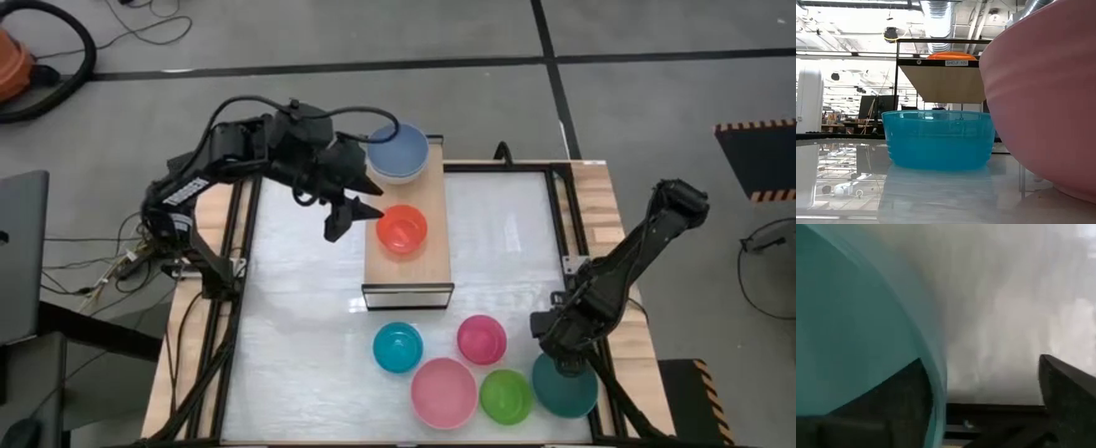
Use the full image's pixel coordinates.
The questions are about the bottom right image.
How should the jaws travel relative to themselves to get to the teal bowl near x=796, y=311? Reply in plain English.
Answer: 10.2 cm left, 1.0 cm up and 4.0 cm forward to reach the teal bowl near x=796, y=311.
